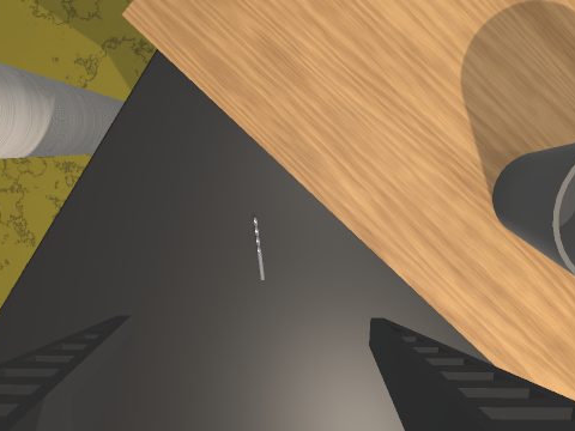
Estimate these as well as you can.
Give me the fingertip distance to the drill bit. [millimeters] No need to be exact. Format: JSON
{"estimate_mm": 191}
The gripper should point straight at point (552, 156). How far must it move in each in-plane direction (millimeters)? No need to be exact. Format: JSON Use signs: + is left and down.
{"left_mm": -182, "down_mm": -53}
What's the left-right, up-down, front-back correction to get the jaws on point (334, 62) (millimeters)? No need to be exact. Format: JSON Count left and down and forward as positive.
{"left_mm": -59, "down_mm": -117, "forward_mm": 191}
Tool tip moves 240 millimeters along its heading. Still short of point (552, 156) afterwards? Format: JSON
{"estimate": false}
